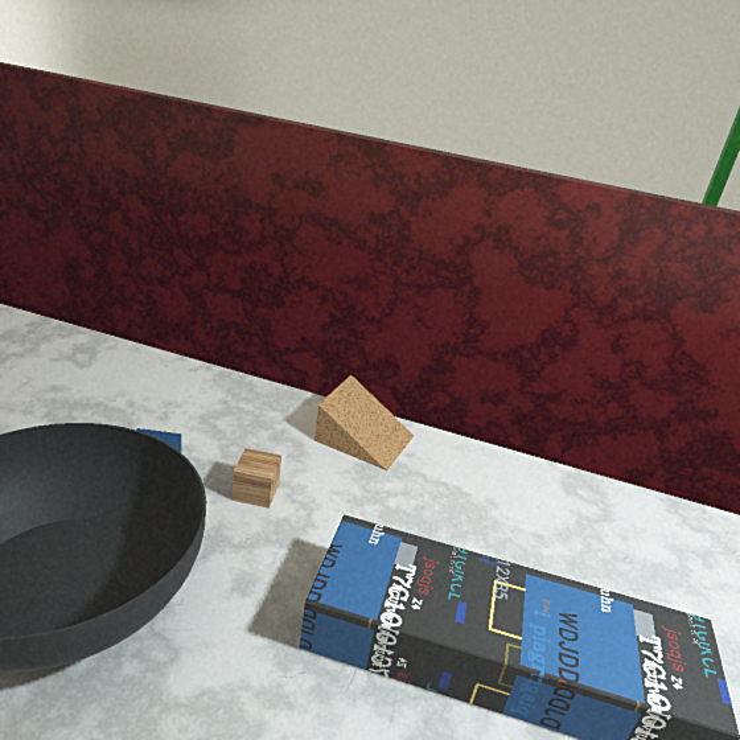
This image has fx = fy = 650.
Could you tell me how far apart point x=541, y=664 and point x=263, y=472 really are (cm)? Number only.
20.2
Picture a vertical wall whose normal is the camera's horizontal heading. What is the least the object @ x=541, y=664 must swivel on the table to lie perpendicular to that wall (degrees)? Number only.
80
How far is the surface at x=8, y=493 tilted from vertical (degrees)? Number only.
36
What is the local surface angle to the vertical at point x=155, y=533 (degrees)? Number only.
50
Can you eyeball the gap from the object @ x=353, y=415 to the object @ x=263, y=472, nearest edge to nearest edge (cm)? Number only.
5.8
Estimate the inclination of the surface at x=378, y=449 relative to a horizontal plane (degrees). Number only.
28
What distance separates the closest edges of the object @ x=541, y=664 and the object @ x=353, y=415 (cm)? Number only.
9.6
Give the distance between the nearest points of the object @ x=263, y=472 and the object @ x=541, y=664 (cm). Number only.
6.0
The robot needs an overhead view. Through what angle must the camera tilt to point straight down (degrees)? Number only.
60
